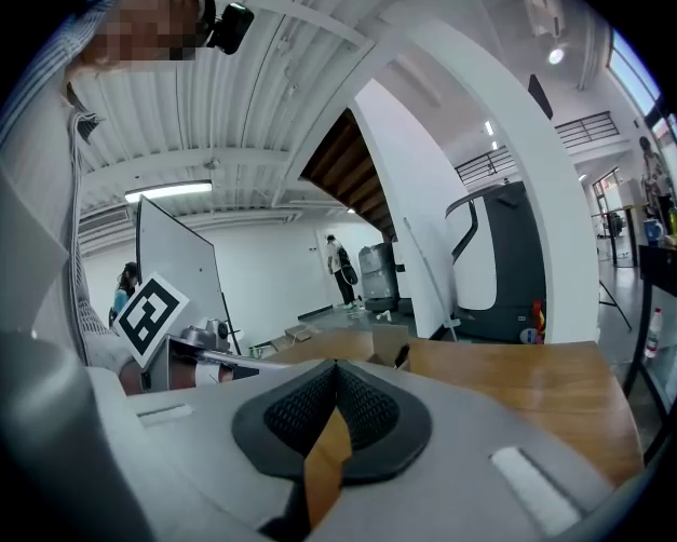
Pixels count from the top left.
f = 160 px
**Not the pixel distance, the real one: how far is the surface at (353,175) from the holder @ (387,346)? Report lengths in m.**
2.573m

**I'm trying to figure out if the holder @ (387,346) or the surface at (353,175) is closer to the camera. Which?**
The holder @ (387,346)

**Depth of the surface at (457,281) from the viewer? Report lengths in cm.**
114.1cm

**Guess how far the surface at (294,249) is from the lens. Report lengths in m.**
3.665m

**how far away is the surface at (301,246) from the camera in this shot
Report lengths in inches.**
148.7in

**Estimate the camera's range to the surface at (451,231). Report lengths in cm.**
111.8cm

